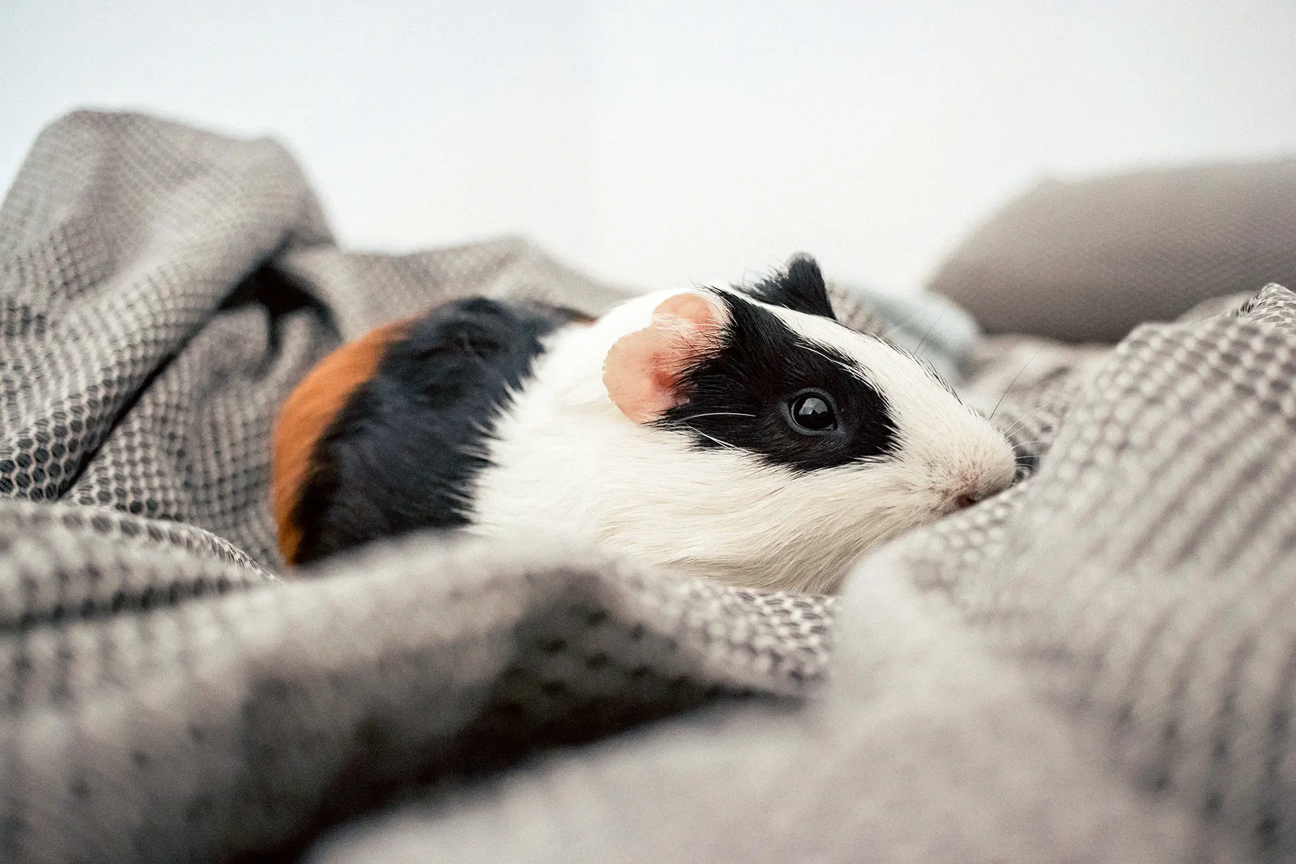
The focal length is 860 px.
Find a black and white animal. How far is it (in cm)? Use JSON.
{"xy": [636, 433], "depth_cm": 21.8}
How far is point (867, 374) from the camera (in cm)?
21.6
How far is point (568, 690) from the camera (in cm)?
11.7
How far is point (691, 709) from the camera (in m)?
0.12
